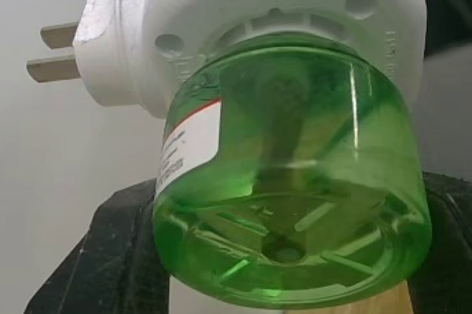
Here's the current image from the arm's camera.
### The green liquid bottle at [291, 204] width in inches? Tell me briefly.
Just about 1.4 in.

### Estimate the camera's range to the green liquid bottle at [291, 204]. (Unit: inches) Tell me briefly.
Its depth is about 2.8 in.

